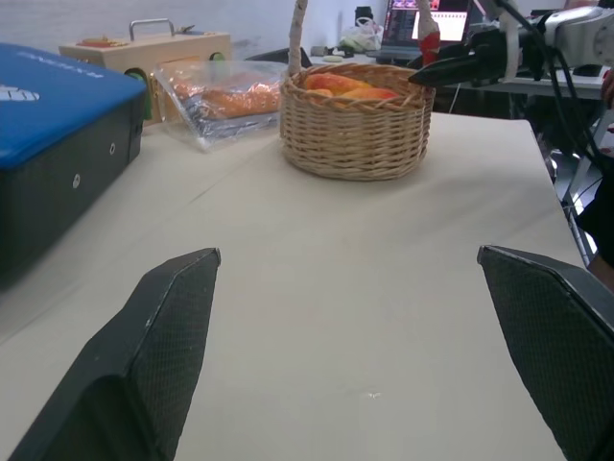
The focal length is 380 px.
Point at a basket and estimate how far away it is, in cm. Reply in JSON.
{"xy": [356, 135], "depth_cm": 42.3}
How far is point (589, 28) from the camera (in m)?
0.370
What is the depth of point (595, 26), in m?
0.368
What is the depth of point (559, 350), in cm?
7.0
